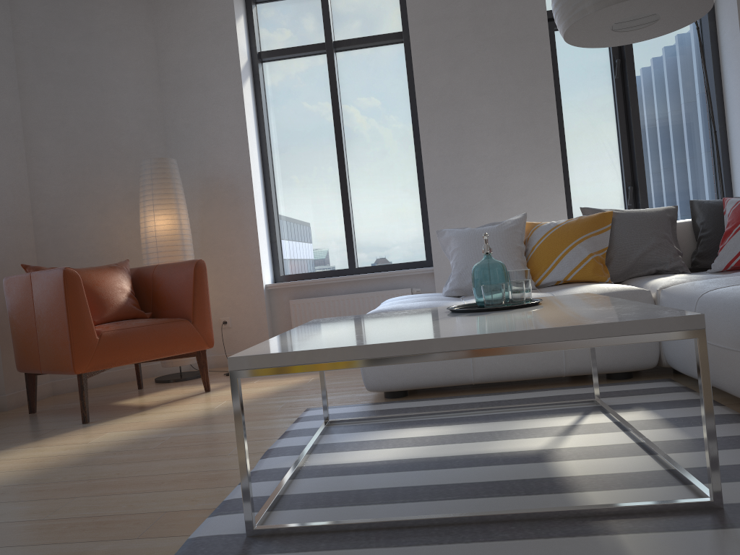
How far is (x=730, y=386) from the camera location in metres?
2.18

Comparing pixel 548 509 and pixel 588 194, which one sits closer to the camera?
pixel 548 509

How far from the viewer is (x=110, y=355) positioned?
3314 mm

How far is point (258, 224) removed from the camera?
4.93 meters

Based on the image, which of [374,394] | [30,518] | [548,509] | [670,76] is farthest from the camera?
[670,76]

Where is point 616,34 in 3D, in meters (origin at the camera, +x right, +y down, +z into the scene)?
(0.99, -0.98, 2.58)

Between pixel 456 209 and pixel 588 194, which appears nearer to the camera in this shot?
pixel 456 209

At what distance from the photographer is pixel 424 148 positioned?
15.6 feet

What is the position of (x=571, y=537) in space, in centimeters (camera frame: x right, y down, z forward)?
(43, 55, 135)

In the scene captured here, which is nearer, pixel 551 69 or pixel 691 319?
pixel 691 319

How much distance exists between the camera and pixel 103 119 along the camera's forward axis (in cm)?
467

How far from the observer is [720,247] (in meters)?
3.30

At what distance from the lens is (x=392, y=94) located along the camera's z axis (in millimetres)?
5232

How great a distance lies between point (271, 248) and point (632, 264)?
112 inches

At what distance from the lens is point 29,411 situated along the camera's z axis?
3.67 metres

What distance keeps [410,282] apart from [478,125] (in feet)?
4.18

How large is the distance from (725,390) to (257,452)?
1.68m

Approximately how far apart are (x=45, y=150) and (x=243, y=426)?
3679 mm

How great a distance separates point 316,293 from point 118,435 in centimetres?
232

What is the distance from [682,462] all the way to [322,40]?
14.7 ft

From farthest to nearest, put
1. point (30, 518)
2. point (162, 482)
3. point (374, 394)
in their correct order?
point (374, 394)
point (162, 482)
point (30, 518)

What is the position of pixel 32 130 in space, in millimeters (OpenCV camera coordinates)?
(-2301, -1004, 4374)

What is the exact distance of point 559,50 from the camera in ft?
16.7
